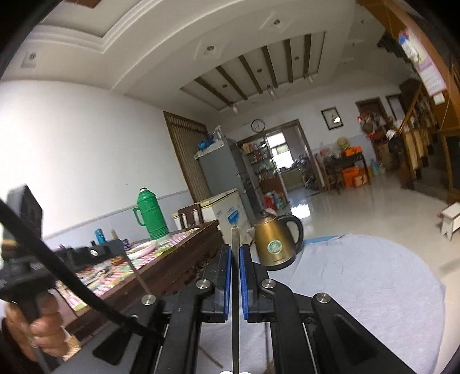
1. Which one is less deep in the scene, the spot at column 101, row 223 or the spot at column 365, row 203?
spot at column 101, row 223
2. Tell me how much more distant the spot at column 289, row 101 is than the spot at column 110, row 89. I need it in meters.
2.39
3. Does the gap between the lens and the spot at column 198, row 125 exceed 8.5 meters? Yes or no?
no
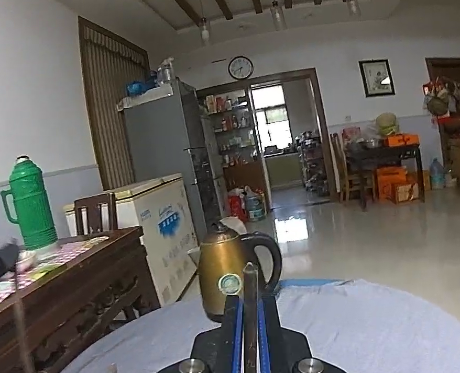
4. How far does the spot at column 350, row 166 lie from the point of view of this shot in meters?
4.24
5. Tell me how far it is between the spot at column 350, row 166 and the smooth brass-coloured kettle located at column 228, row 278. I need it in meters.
3.94
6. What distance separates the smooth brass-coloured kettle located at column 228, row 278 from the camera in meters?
0.70
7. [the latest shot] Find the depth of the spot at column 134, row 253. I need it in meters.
1.03
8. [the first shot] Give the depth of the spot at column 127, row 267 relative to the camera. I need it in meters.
0.62
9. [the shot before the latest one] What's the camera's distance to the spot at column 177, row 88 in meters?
2.19
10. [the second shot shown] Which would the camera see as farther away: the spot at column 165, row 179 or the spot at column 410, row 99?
spot at column 410, row 99
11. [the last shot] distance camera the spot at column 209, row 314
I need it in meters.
0.72
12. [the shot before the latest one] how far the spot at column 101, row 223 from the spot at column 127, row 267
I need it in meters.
0.94
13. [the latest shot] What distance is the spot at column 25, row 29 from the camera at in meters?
1.75
